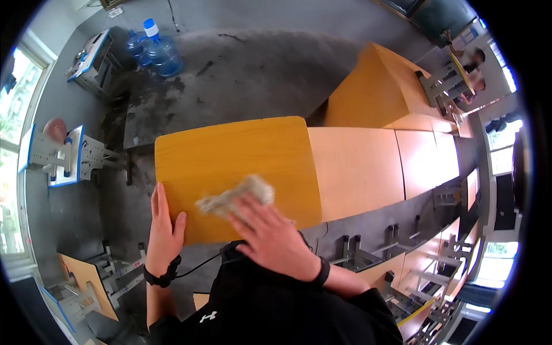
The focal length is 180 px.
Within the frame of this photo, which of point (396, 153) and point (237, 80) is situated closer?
point (396, 153)

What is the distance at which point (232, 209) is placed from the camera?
1.069ft

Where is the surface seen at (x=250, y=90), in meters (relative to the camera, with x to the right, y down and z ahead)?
(-0.054, -0.649, 1.333)

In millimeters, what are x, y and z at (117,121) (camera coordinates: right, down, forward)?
(-1471, -517, 1369)

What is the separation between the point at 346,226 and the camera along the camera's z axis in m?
1.413

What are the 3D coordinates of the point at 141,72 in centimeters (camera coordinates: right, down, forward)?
(-116.2, -99.0, 128.1)

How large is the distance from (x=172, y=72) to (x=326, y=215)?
1.616 meters

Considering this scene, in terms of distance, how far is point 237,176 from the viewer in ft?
1.113

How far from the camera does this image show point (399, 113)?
2.164 ft

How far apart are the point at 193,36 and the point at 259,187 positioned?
6.206 feet

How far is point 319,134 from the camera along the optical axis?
2.625 feet

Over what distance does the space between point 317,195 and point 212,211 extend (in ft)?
0.708

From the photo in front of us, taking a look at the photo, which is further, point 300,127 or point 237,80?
point 237,80

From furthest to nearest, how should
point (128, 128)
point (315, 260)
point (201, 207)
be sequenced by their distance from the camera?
point (128, 128)
point (201, 207)
point (315, 260)

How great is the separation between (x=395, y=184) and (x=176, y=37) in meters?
2.167

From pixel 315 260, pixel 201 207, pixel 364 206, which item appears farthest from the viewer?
pixel 364 206

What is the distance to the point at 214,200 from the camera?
1.080 ft

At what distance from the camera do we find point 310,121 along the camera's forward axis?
4.507 ft

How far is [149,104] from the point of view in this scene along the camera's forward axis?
1219 mm

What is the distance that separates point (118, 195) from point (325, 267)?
60.85 inches

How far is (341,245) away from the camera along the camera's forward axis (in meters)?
1.440

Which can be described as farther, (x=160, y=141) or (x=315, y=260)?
(x=160, y=141)

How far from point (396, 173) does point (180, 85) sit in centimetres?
174.5
